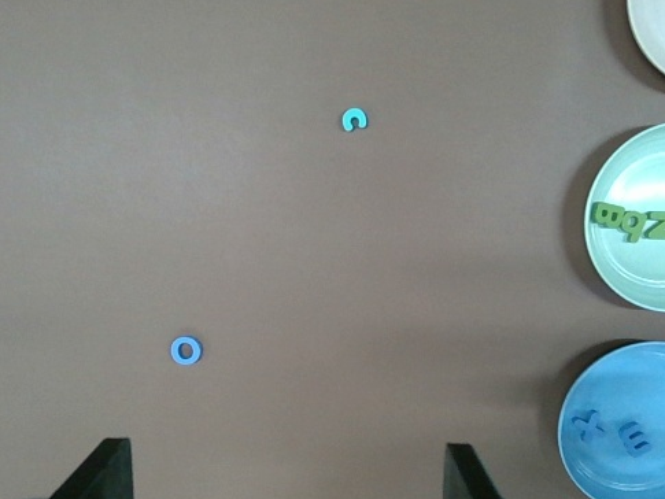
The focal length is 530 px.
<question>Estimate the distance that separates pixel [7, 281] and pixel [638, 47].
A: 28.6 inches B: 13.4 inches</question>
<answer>A</answer>
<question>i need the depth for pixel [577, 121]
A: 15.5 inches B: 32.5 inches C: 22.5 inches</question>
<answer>C</answer>
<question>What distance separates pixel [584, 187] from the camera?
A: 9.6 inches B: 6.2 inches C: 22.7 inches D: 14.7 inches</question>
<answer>C</answer>
